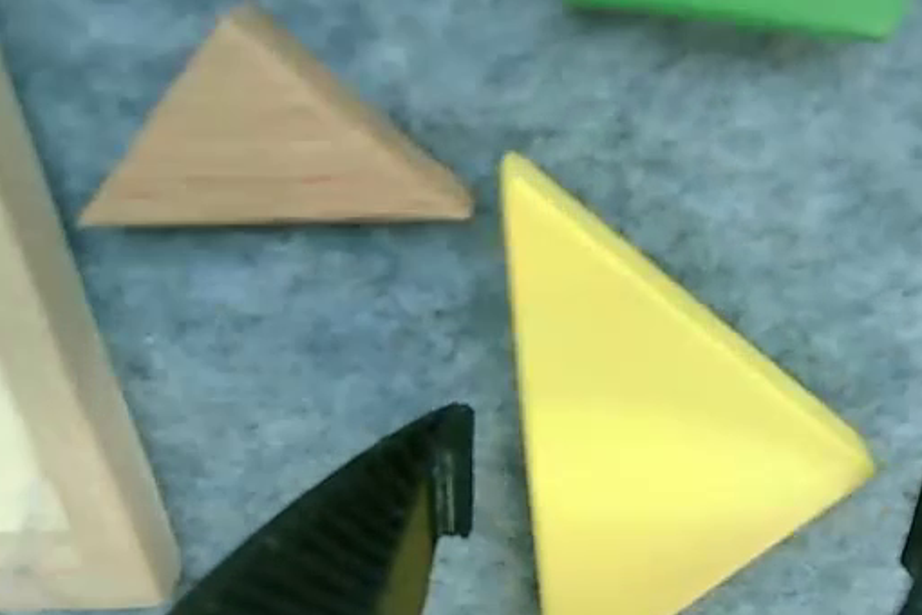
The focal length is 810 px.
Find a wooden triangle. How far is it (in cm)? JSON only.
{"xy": [272, 140], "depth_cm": 9.4}
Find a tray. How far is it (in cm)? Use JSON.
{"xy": [35, 366], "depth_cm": 11.0}
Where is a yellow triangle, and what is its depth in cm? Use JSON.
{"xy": [649, 420], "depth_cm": 10.4}
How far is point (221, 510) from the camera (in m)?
0.13
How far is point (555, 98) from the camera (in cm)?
9.9
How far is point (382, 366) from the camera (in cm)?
11.8
